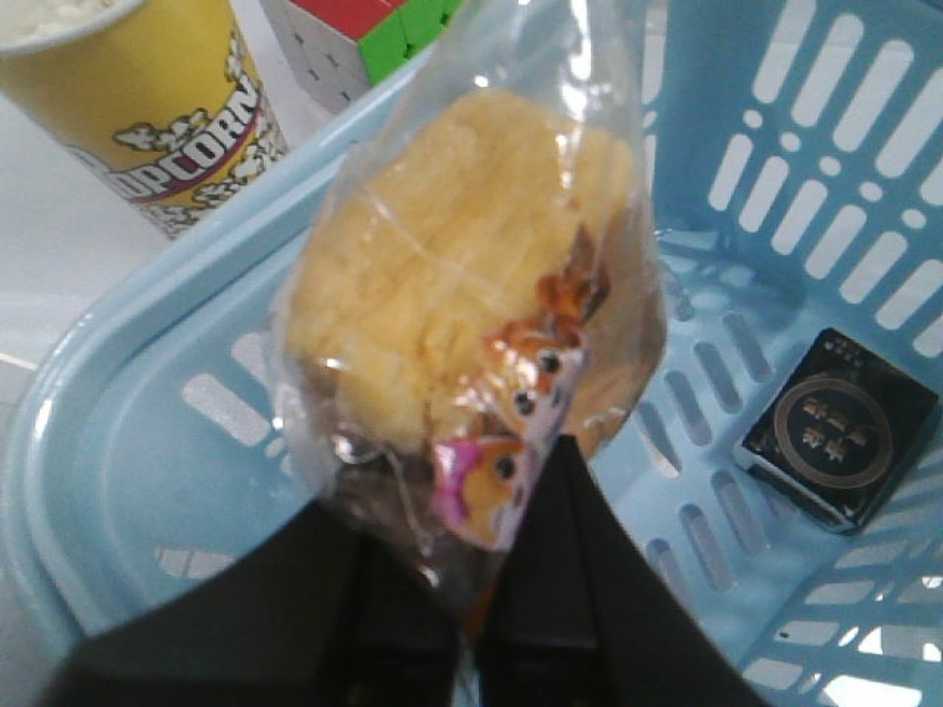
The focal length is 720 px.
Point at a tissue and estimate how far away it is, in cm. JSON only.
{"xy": [839, 427], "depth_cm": 30.9}
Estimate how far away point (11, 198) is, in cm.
46.8
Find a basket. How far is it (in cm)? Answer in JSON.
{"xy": [89, 444], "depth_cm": 19.0}
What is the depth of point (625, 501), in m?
0.33
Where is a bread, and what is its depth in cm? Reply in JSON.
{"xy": [458, 310], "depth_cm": 9.2}
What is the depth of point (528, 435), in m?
0.09
